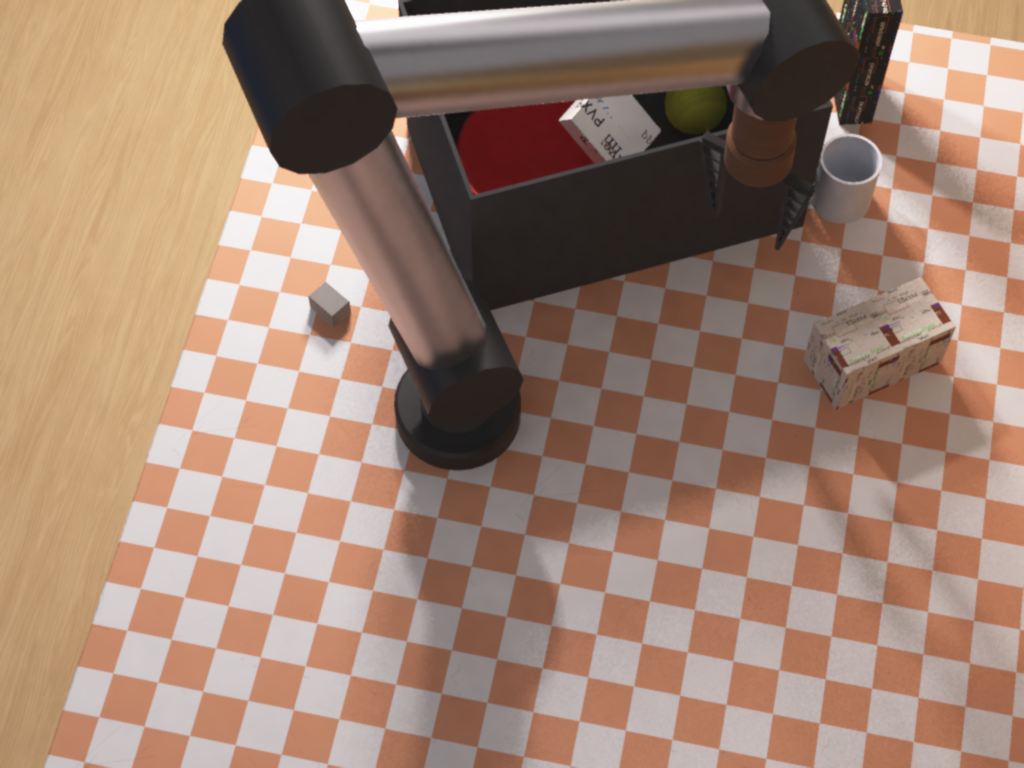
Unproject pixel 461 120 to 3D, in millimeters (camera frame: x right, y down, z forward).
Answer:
(-57, -300, 2163)

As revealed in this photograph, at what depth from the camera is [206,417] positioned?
1983 mm

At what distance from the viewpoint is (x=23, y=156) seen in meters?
3.003

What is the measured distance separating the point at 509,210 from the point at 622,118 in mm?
219

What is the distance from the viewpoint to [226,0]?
3155mm

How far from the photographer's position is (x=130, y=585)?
74.49 inches

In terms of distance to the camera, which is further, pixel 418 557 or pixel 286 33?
pixel 418 557

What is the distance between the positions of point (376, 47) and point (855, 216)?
841mm

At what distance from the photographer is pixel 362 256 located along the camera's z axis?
63.49 inches

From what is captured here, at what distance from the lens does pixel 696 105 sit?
209.9 cm

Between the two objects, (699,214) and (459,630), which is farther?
(699,214)

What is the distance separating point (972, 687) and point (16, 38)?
198.4cm

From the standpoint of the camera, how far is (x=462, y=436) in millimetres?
1934

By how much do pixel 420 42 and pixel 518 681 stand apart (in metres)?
0.694

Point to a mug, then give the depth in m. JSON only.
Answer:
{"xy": [846, 178], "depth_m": 2.125}

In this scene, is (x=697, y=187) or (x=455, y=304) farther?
(x=697, y=187)

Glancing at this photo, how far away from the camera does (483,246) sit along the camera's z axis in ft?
6.334

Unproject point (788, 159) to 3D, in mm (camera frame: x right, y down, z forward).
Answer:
(254, -207, 1751)
